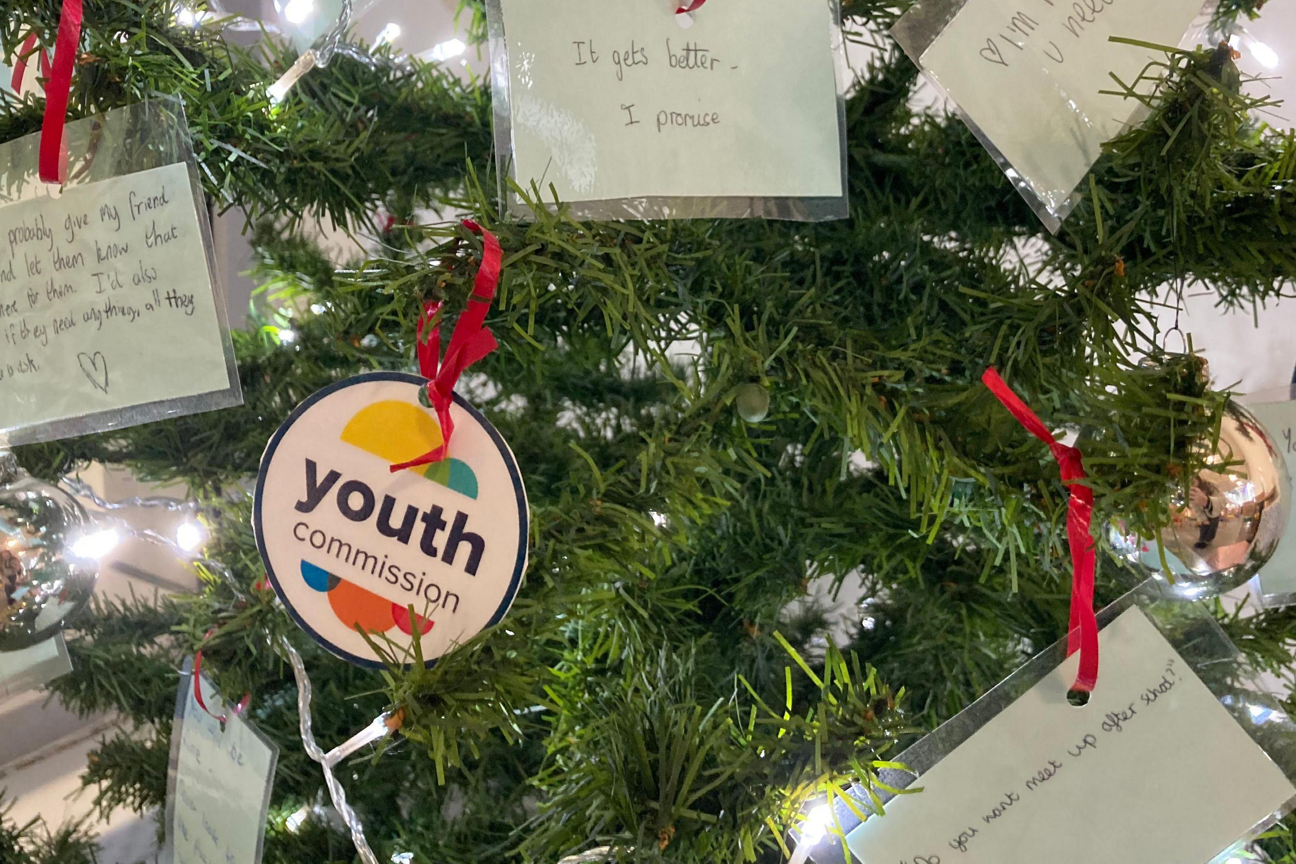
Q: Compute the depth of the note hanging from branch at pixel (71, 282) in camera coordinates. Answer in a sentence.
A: It's roughly 14.6 in from the lens.
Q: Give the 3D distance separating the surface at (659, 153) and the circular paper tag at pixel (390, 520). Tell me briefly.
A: Best guess: 5.4 in.
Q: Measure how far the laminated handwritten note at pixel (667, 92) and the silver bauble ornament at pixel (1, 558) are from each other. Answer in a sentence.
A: The distance is about 11.4 in.
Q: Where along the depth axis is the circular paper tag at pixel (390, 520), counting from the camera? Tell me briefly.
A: Approximately 13.0 in.
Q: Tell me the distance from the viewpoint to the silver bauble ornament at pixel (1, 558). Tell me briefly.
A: Approximately 15.8 in.
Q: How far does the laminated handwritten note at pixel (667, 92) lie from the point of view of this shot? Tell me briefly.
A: 13.6 in or so.
